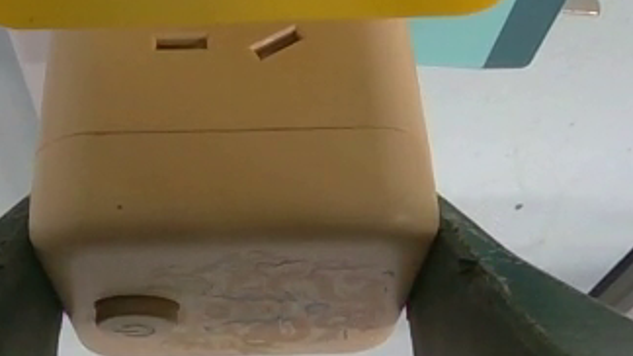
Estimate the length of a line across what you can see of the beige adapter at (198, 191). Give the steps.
True size ≈ 5.4 cm
Edge pixels: (32, 197), (433, 183)
Size in pixels = √((433 - 32)² + (197 - 183)²) = 401 px
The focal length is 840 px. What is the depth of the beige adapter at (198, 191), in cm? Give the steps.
Depth = focal length · true size / size in pixels = 840 · 5.4 / 401 = 11.3 cm
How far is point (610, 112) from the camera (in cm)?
27.9
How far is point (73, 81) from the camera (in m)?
0.12
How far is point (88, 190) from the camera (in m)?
0.11
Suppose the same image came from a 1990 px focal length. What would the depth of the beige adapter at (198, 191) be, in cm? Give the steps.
Depth = focal length · true size / size in pixels = 1990 · 5.4 / 401 = 26.8 cm
